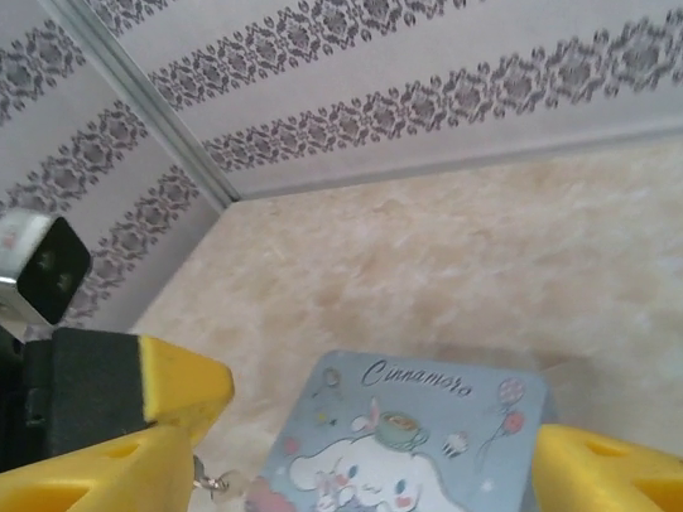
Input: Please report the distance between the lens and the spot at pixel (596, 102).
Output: 0.509m.
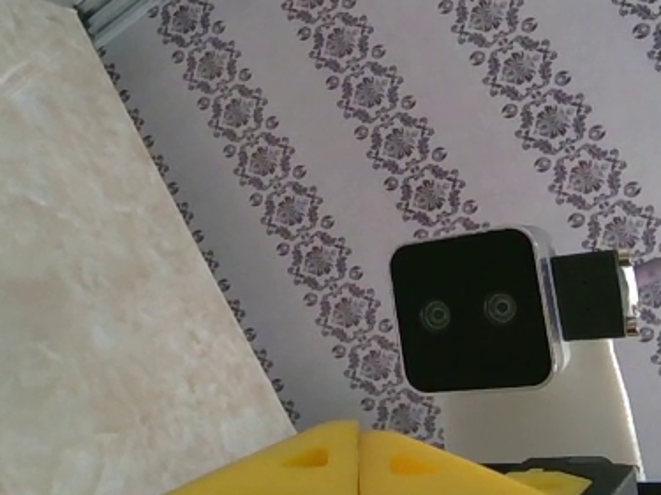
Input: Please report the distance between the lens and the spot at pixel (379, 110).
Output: 0.685m.
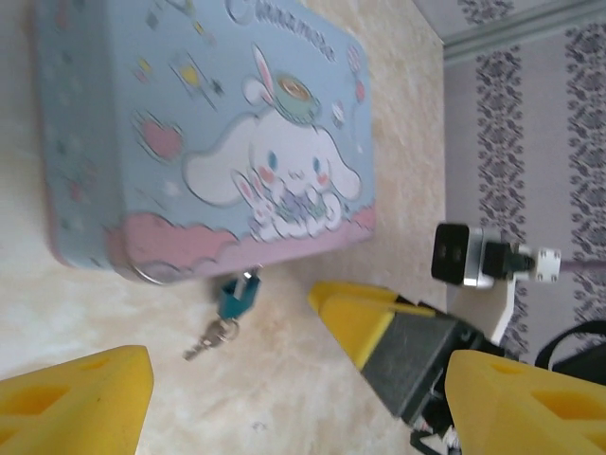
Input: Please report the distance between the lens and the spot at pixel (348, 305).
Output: 0.203m.
